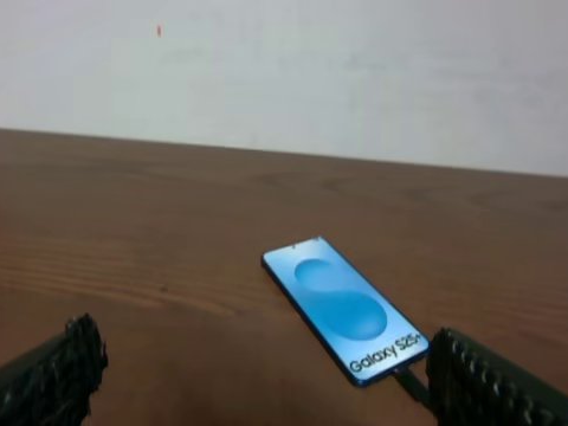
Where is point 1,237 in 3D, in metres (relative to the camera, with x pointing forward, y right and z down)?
(0.378, -0.290, 0.025)

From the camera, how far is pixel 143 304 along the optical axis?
1.051 ft

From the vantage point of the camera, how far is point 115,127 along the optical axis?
0.608 metres

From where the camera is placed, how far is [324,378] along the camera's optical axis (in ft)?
0.912

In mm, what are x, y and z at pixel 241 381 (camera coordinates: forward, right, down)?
(269, -30, 119)

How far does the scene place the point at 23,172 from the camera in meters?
0.498

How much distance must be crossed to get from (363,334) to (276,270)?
99mm

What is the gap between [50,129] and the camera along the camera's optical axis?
0.614 m

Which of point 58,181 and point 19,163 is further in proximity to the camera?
point 19,163

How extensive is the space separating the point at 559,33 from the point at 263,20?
0.394m

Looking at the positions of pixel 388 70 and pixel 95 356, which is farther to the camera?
pixel 388 70

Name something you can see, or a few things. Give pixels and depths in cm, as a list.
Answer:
- phone [346, 310]: 32.5 cm
- white wall [298, 71]: 55.5 cm

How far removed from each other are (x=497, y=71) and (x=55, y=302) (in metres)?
0.611

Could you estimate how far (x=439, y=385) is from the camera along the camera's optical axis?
0.093m

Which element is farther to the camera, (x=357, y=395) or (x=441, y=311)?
(x=441, y=311)

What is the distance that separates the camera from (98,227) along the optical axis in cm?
40.6

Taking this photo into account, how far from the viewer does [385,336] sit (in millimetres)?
304

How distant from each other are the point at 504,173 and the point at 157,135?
552 mm
